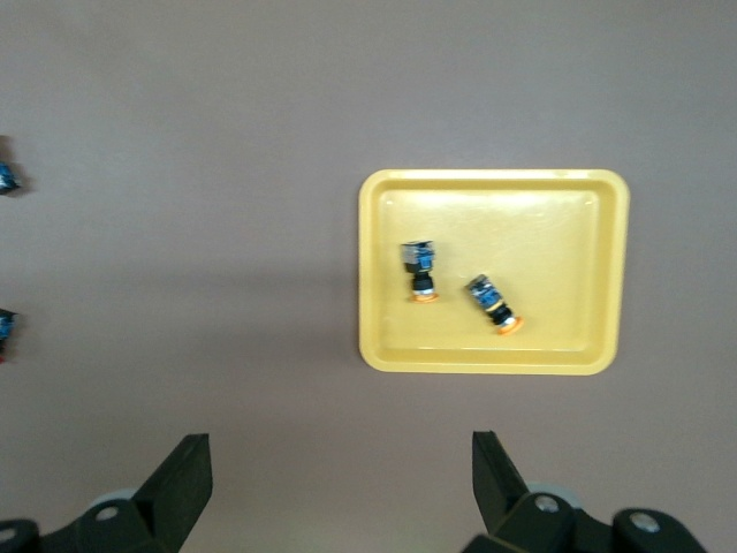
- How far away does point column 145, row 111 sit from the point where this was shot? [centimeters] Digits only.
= 58.9
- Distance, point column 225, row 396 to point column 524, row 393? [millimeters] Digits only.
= 425
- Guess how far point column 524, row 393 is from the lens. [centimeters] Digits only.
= 61.6
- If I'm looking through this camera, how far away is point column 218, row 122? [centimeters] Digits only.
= 58.6
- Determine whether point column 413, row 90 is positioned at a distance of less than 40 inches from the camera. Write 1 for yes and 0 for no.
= 1
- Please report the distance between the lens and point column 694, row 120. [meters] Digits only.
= 0.550
